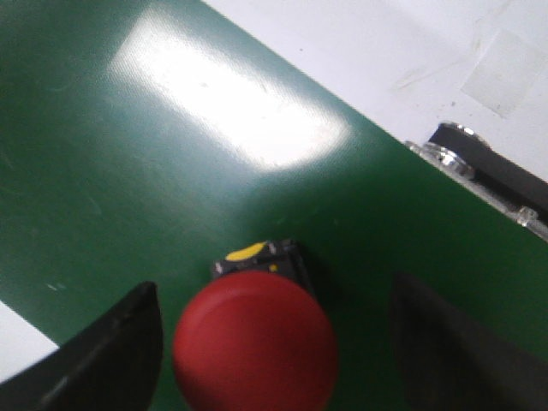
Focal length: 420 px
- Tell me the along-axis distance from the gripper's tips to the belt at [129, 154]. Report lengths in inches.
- Looks like 2.6 inches.
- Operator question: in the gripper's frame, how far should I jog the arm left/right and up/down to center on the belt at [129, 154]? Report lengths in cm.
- It's 6.0 centimetres left and 2.7 centimetres up.
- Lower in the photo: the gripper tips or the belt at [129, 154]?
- The gripper tips are lower in the photo.
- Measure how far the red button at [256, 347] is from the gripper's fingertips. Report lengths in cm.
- Distance is 1.7 centimetres.
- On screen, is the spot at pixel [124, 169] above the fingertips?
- Yes.
